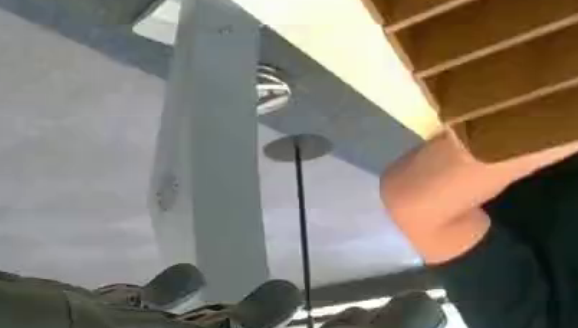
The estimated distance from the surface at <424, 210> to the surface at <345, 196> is 274 cm.
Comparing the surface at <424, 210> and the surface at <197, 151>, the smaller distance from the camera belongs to the surface at <424, 210>.
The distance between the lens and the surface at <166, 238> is 142 cm.
